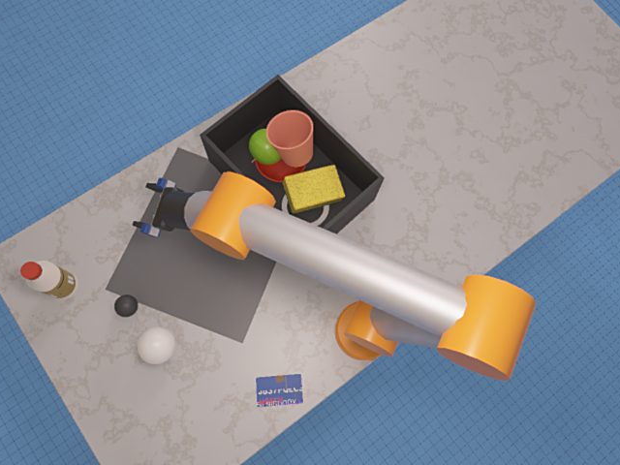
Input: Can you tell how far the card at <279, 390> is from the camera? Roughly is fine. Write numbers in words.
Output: Ninety-nine centimetres
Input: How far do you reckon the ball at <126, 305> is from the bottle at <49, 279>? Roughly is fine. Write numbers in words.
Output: Fourteen centimetres
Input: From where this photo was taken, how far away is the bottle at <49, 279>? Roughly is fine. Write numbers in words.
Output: Ninety-two centimetres
